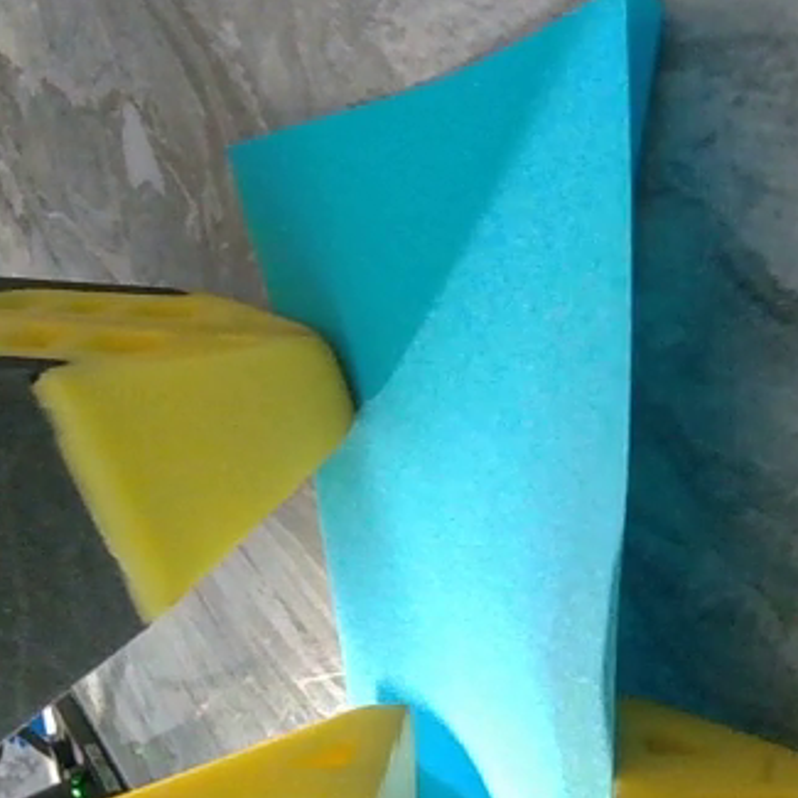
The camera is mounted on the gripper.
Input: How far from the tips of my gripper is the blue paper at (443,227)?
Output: 5.5cm from the fingertips.
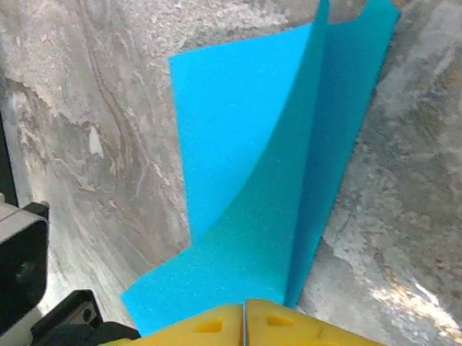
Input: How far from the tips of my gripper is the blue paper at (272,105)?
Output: 5.7cm from the fingertips.
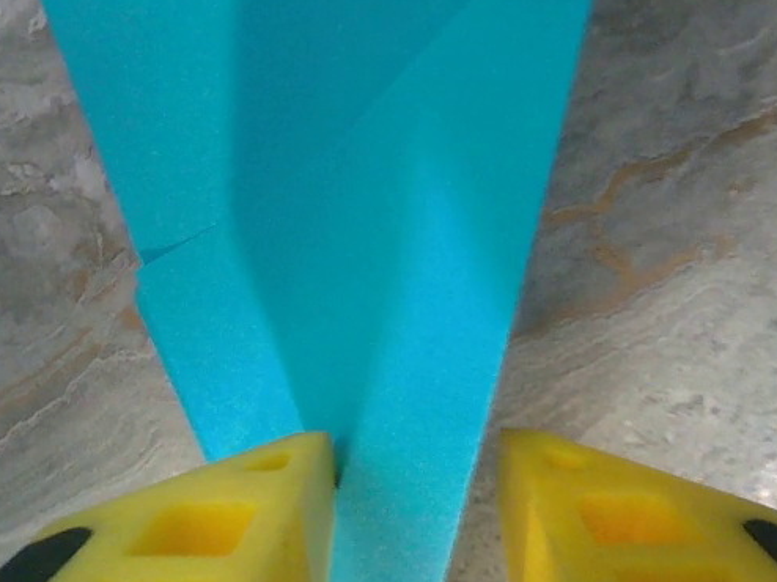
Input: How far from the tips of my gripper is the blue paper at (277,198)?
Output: 4.8cm from the fingertips.
